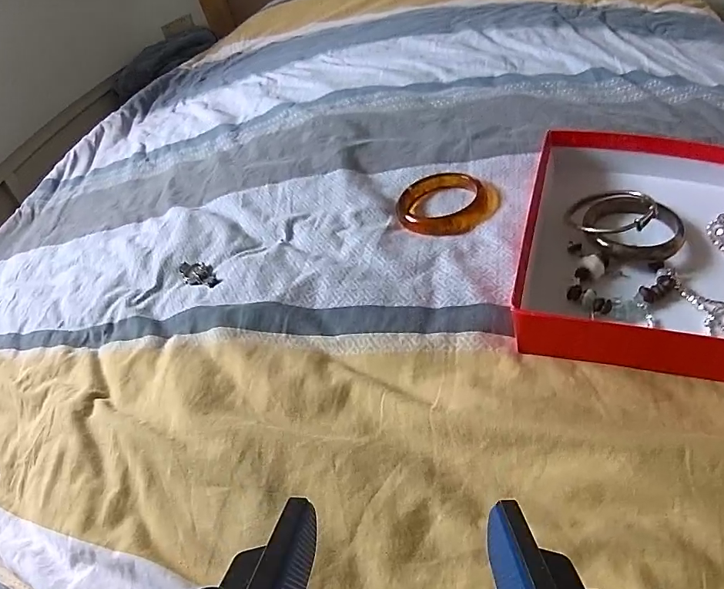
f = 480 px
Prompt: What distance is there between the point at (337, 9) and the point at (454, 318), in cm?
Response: Close to 131.7 cm.

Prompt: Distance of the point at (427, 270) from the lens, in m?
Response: The camera is 0.326 m from the point at (427, 270).

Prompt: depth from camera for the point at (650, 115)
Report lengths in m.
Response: About 0.415 m.

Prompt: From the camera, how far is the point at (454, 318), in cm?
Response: I'd estimate 28.7 cm.

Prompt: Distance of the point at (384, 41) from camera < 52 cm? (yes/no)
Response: no

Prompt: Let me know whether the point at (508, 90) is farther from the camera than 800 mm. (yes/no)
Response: no

